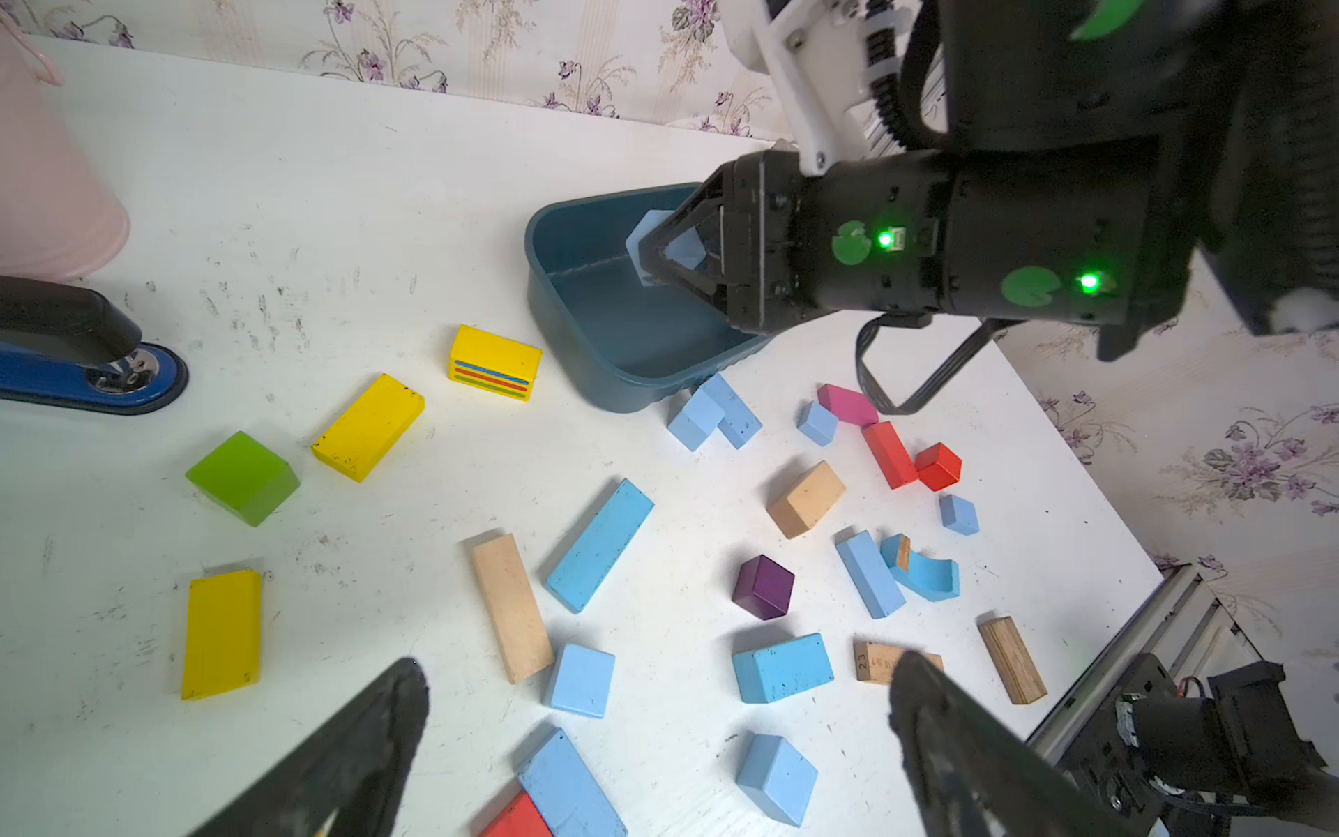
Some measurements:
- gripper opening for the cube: 3.4 cm
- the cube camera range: 25.6 cm
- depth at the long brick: 30.9 cm
